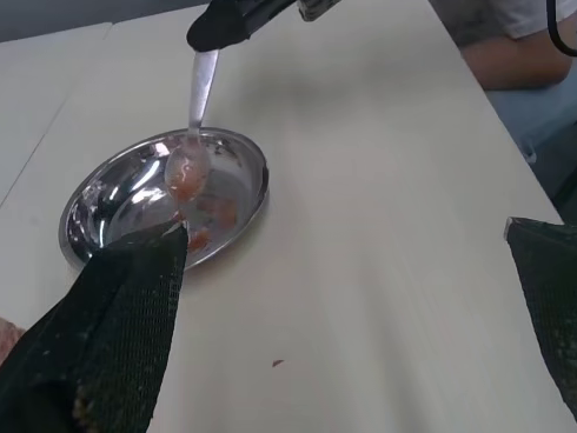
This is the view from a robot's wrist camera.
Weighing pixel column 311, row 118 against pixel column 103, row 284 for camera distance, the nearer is pixel column 103, row 284.
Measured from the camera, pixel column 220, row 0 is 27.8 cm away.
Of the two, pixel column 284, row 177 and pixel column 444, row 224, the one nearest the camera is pixel column 444, row 224.
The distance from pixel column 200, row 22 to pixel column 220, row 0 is 1.9 cm.
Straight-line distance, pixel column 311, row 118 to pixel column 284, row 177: 7.3 cm.
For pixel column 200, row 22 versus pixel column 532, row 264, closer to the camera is pixel column 532, row 264.
